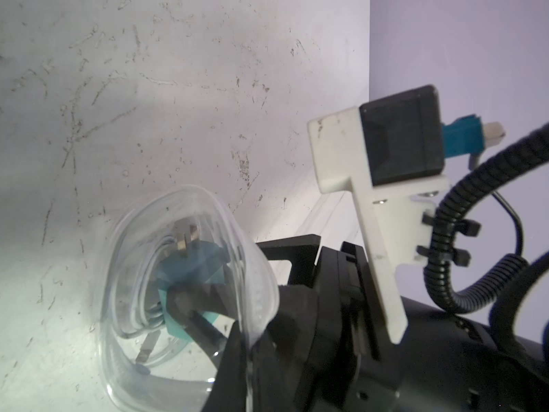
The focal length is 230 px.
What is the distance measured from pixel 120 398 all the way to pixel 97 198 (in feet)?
0.389

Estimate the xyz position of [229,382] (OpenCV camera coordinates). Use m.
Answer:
(-0.013, 0.046, 0.064)

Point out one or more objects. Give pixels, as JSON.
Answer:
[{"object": "clear case", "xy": [131, 271]}]

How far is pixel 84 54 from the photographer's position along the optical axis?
0.112 metres

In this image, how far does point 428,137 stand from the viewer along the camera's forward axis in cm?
9.2

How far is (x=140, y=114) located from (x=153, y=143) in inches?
0.69

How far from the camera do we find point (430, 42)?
43.4cm

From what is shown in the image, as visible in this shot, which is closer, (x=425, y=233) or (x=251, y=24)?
(x=425, y=233)

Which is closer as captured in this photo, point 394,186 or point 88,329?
point 394,186

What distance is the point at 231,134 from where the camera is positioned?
19.7 cm

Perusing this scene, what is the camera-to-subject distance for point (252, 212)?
22.7 centimetres

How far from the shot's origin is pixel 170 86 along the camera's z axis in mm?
151

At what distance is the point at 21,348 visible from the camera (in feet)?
0.333

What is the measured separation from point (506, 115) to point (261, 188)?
1.430 feet

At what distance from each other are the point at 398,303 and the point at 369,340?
0.70 inches

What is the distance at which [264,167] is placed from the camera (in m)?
0.234

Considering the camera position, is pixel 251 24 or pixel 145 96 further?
pixel 251 24

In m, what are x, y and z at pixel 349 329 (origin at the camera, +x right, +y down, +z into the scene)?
(0.031, 0.048, 0.101)
